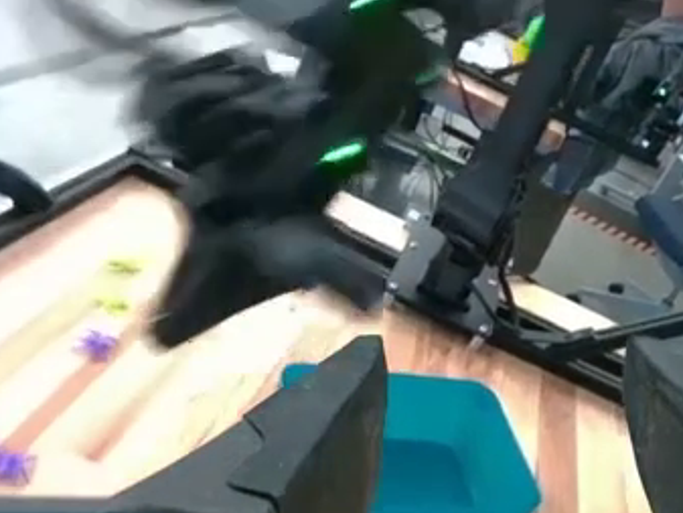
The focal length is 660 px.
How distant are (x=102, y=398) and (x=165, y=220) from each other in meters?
0.250

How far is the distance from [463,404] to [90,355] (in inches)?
11.63

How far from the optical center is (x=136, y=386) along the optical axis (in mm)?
523

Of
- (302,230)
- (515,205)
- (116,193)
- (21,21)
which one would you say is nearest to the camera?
(302,230)

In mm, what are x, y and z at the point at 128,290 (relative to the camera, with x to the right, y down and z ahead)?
(-181, 30, 608)

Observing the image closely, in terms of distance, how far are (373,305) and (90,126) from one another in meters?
2.646

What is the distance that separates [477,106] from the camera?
164.1 cm

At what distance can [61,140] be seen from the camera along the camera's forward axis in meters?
2.547

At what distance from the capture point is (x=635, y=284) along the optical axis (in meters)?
3.049

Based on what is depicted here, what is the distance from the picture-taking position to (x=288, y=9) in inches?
10.40

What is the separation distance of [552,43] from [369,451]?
0.542 meters

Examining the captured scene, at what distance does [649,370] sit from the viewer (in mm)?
87

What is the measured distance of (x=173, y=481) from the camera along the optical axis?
6.5 cm

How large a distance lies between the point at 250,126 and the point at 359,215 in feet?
1.799

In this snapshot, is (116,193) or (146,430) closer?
(146,430)

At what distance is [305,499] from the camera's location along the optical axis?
0.211ft

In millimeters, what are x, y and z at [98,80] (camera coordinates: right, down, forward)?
(-1039, -769, 3064)

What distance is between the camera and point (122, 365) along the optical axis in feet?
1.758

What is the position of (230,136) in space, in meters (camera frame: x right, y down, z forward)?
(-0.047, -0.052, 0.300)

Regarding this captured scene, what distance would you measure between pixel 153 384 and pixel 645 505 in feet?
1.485

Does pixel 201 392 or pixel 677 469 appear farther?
pixel 201 392

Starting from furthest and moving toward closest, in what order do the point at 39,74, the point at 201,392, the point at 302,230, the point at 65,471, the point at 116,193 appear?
1. the point at 39,74
2. the point at 116,193
3. the point at 201,392
4. the point at 65,471
5. the point at 302,230

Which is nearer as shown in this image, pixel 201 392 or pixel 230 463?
pixel 230 463
